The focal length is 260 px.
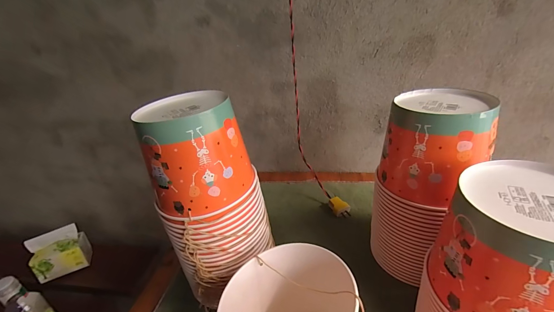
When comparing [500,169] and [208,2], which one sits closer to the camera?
[500,169]

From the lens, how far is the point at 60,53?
797 mm

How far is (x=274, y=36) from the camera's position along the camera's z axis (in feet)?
2.15

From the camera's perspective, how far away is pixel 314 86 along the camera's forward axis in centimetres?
70.0

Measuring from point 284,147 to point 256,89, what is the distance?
19.0 cm

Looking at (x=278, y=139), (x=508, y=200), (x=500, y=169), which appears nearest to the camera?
(x=508, y=200)

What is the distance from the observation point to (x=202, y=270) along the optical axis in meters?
0.39

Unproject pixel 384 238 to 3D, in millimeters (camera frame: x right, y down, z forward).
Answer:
(190, 145, 465)

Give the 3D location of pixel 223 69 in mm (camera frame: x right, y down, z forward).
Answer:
(-149, -238, 726)

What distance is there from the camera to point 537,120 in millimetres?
642

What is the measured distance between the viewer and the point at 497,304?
0.24 meters

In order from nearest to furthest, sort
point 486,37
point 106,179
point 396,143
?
point 396,143
point 486,37
point 106,179

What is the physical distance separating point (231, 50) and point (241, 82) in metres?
0.09

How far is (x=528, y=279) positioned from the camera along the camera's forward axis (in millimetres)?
221

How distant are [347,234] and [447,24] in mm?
513

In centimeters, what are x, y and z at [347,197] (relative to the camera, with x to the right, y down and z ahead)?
(18.0, 10.6, 67.0)

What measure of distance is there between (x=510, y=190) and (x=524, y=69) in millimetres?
507

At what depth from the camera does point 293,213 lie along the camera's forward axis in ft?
2.10

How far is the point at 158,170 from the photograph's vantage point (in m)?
0.34

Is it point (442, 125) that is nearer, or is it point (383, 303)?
point (442, 125)

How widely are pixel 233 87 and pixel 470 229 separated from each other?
63.7 cm

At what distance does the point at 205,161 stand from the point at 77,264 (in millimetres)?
798

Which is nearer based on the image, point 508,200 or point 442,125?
point 508,200
